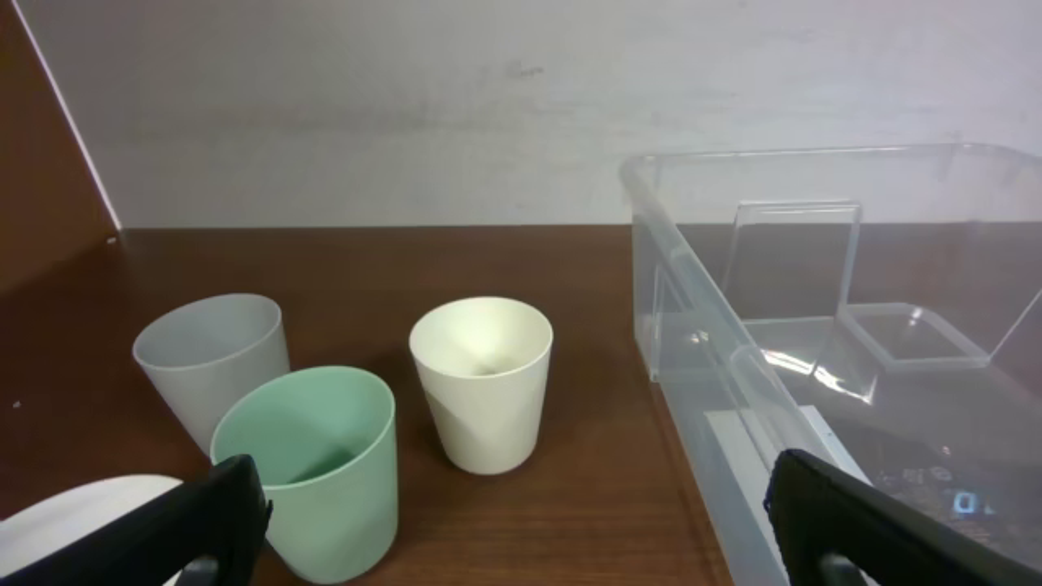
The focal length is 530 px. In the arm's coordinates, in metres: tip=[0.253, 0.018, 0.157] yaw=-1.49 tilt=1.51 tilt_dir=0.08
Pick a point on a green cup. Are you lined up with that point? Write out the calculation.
Green cup: at (313, 424)
Spot straight below the gripper: below the image
Gap right in the image ≈ -0.113 m
Gap up in the image ≈ 0.140 m
Image right, in the arm's axes = (cos(yaw), sin(yaw)) = (cos(-1.49), sin(-1.49)) = (0.081, -0.997)
Image up, in the arm's axes = (-sin(yaw), cos(yaw)) = (0.997, 0.081)
Move = gap right × image right + gap up × image up = -0.113 × (0.081, -0.997) + 0.140 × (0.997, 0.081) = (0.130, 0.124) m
Target = tip + move = (0.253, 0.018) + (0.130, 0.124) = (0.383, 0.142) m
Length of the move = √(0.130² + 0.124²) = 0.180 m
Lined up (within 0.02 m)? 0.180 ≥ 0.02, so no
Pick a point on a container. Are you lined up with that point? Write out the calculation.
Container: at (837, 262)
Spot straight below the gripper: below the image
Gap right in the image ≈ 0.246 m
Gap up in the image ≈ 0.308 m
Image right, in the arm's axes = (cos(yaw), sin(yaw)) = (cos(-1.49), sin(-1.49)) = (0.081, -0.997)
Image up, in the arm's axes = (-sin(yaw), cos(yaw)) = (0.997, 0.081)
Move = gap right × image right + gap up × image up = 0.246 × (0.081, -0.997) + 0.308 × (0.997, 0.081) = (0.327, -0.220) m
Target = tip + move = (0.253, 0.018) + (0.327, -0.220) = (0.580, -0.202) m
Length of the move = √(0.327² + (-0.220)²) = 0.394 m
Lined up (within 0.02 m)? 0.394 ≥ 0.02, so no
